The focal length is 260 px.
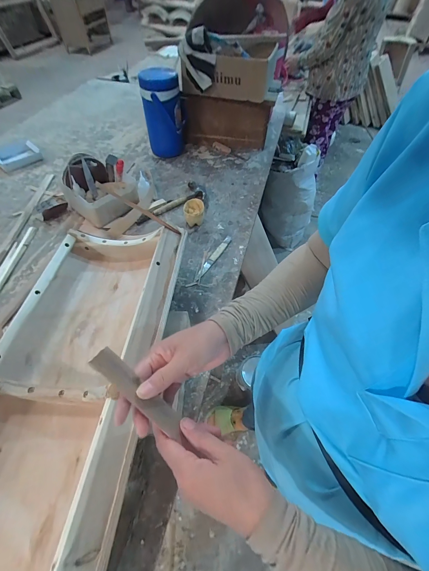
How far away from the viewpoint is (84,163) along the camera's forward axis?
69.7cm

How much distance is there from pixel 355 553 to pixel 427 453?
0.13m

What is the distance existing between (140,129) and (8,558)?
1.21 metres

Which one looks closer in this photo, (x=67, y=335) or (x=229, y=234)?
(x=67, y=335)

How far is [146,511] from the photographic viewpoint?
380 mm

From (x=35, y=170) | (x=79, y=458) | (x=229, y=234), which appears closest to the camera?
(x=79, y=458)

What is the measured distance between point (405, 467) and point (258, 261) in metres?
1.09

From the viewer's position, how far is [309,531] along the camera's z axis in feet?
0.71

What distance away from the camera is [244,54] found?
31.74 inches

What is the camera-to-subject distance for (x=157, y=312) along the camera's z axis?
0.46 meters

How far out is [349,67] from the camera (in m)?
1.43

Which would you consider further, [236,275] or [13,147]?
[13,147]

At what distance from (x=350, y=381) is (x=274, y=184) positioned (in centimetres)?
151.7

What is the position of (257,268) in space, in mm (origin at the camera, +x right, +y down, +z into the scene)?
(205, -81, 1254)

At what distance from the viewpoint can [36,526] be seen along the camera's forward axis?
353 millimetres

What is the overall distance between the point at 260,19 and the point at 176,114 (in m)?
0.49

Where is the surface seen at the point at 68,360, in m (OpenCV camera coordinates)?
(-0.279, 0.144, 0.503)

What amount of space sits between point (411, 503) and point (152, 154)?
3.539 ft

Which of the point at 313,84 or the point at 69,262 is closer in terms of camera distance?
the point at 69,262

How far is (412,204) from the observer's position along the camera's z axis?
18.8 centimetres

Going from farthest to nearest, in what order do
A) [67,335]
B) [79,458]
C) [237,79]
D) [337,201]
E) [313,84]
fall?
[313,84], [237,79], [67,335], [79,458], [337,201]

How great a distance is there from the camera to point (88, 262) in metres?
0.64

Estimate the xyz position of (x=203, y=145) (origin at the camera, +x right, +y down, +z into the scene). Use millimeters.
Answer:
(-42, -525, 989)
